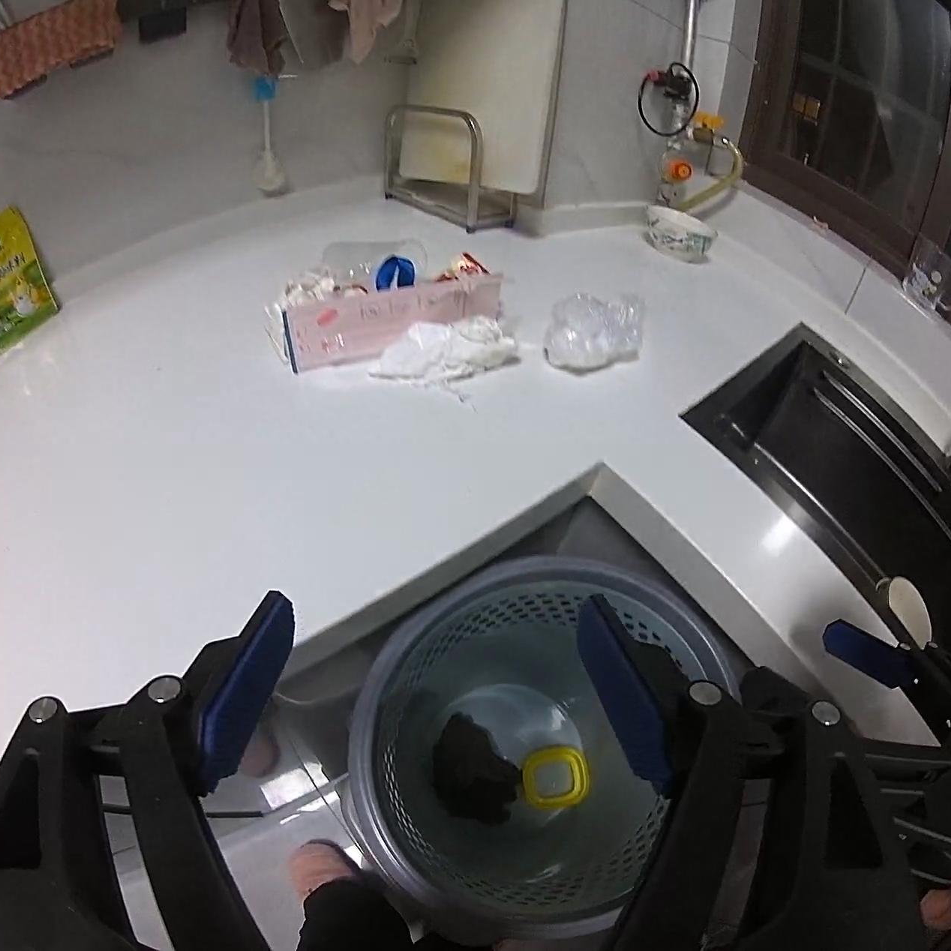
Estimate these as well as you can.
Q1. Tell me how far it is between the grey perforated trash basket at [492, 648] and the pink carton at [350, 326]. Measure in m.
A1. 0.299 m

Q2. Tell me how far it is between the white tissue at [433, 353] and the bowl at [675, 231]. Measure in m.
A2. 0.467 m

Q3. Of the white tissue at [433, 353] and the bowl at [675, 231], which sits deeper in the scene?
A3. The bowl

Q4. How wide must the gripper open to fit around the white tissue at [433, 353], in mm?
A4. 43 mm

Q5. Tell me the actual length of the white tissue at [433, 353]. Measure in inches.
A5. 4.1 in

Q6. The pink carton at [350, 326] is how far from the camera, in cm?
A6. 32.4 cm

